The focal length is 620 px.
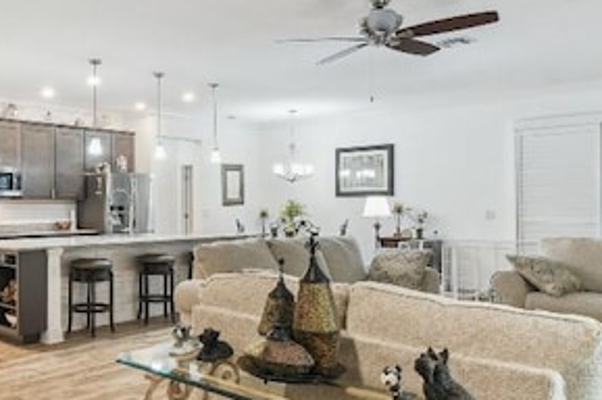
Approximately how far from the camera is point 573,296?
6.04 meters

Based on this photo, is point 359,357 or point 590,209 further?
point 590,209

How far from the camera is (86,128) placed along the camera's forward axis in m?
8.75

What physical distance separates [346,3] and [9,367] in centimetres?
376

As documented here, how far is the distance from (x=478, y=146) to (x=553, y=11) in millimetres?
4209

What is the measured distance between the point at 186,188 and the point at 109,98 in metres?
2.48

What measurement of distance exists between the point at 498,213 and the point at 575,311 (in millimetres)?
3418

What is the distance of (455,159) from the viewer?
954 cm

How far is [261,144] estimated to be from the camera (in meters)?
11.5

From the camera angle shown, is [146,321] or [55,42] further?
[146,321]

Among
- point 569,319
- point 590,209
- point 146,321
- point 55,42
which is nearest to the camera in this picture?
point 569,319

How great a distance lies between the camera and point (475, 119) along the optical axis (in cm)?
937

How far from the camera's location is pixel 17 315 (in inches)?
208

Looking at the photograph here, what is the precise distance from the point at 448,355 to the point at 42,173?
7386 mm

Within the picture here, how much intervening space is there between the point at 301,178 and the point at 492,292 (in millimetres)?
5076

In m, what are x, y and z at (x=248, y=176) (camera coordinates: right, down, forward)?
(-0.99, -0.43, 11.34)

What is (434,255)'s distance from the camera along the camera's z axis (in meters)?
9.42

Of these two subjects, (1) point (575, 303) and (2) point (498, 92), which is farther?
(2) point (498, 92)

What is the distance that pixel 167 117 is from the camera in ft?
32.1

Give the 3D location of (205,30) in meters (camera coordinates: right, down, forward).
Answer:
(-0.82, -1.42, 5.15)

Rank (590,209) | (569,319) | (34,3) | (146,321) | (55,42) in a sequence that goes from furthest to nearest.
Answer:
(590,209), (146,321), (55,42), (34,3), (569,319)

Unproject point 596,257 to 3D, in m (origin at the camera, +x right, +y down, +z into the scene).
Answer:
(2.62, 0.52, 6.46)

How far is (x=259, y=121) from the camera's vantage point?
11165mm
